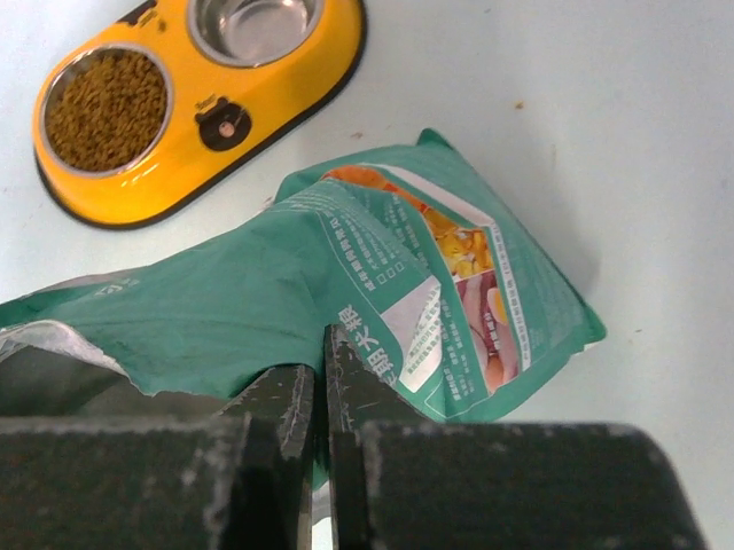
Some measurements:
### I'd like to know which is nearer the camera: the surface at (384, 414) or the surface at (723, 376). Reply in plain English.
Measured from the camera, the closer of the surface at (384, 414) and the surface at (723, 376) is the surface at (384, 414).

### How far does the camera sit from the surface at (463, 49) in centimetres? Roughly is fine. Reply in plain English.
From the lens, the surface at (463, 49) is about 48 cm away.

### How far from the camera would you say the surface at (594, 147) is in centimetres? Roughly is fine. Reply in plain English.
The range from the camera to the surface at (594, 147) is 46 cm.

### The surface at (181, 147) — depth in centimetres? Roughly is fine. Reply in plain English.
The surface at (181, 147) is at a depth of 44 cm.

### Distance, the surface at (723, 376) to the surface at (463, 49) in centimetres? Roughly is fine. Reply in plain English.
Taking depth into account, the surface at (723, 376) and the surface at (463, 49) are 36 cm apart.

### Estimate the camera's range to the surface at (596, 309). (in centimetres) Roughly is fine. Reply in plain English.
The surface at (596, 309) is at a depth of 43 cm.

